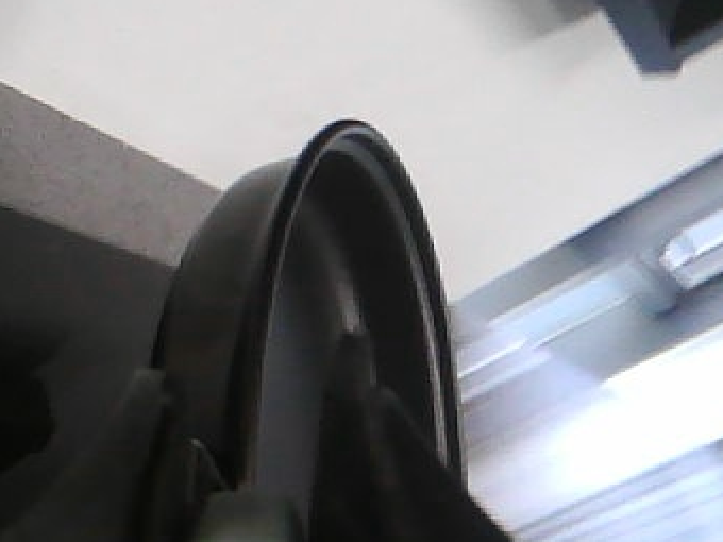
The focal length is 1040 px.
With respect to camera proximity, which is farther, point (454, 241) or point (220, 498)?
point (454, 241)

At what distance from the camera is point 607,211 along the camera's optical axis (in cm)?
116.7

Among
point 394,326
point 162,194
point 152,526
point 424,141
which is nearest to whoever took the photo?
point 152,526

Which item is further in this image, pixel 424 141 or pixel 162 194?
pixel 424 141

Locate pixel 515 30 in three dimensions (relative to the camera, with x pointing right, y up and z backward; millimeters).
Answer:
(114, 179, -784)

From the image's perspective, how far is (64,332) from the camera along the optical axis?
21.41 inches

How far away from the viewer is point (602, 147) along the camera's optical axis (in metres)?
1.022

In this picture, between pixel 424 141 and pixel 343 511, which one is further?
pixel 424 141

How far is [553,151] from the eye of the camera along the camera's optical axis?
99.1cm

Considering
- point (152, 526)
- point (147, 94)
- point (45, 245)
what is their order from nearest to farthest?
point (152, 526), point (45, 245), point (147, 94)

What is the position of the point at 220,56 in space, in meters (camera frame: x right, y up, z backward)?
(-0.092, 0.141, -0.671)

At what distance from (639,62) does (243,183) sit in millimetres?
632

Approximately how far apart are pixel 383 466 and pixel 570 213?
1.062 metres

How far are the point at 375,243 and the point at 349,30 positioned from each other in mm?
456

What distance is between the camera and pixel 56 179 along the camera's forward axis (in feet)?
2.012

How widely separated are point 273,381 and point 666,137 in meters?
0.895

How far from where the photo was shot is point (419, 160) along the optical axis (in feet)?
2.967

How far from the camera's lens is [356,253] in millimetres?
272

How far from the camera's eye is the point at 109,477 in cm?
9.5

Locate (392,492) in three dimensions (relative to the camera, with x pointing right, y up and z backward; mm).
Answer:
(3, -19, -94)

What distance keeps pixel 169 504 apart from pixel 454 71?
2.388 ft

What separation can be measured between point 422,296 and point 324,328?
1.17 inches

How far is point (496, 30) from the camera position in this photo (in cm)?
77.3
